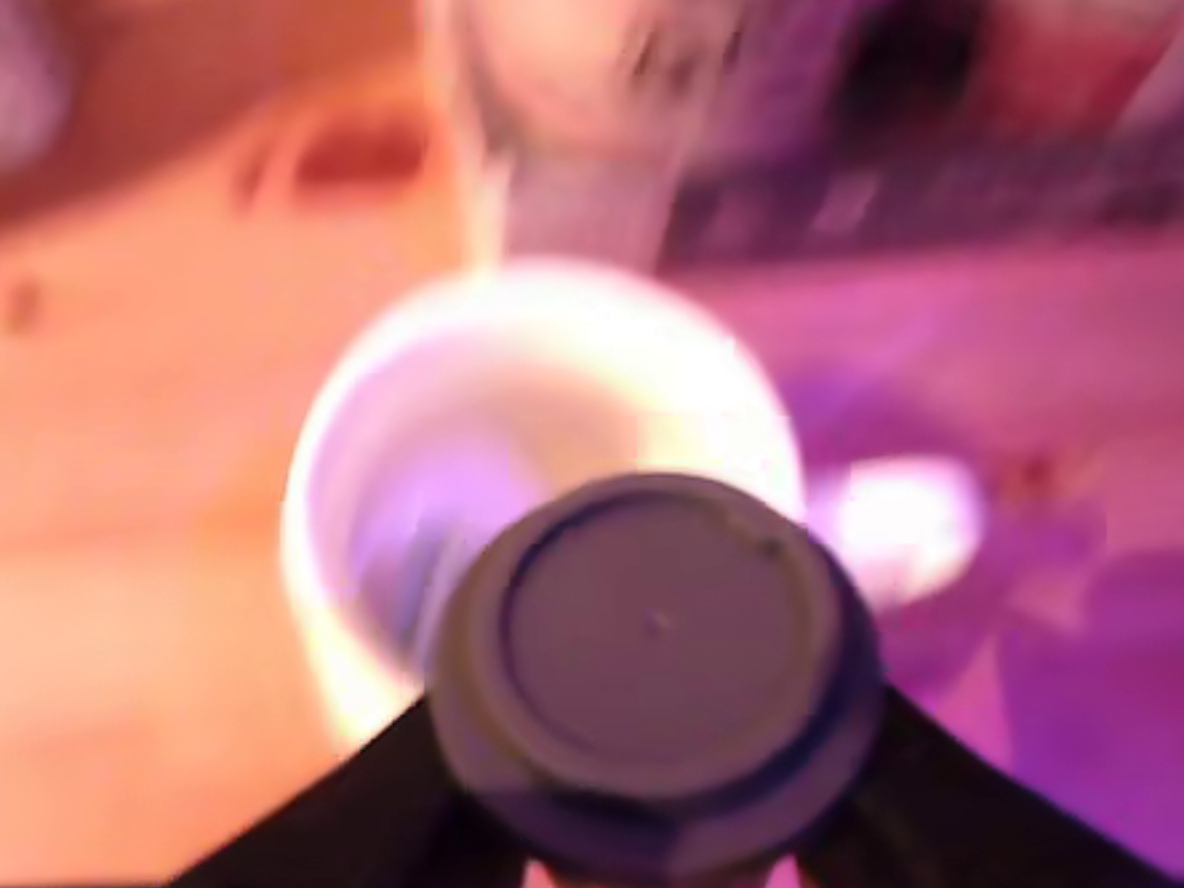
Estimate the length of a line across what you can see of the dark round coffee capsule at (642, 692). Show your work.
True span ≈ 2.9 cm
Edges: (507, 828), (807, 528)
Apparent span = sqrt((807 - 507)^2 + (828 - 528)^2) = 424 px
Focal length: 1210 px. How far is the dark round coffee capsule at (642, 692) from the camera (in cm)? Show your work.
Distance = focal length * true span / apparent span = 1210 * 2.9 / 424 = 8.3 cm
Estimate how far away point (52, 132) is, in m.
0.320
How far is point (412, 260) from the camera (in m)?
0.313
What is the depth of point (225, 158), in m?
0.323
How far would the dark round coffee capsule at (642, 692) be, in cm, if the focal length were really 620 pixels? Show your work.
Distance = focal length * true span / apparent span = 620 * 2.9 / 424 = 4.2 cm
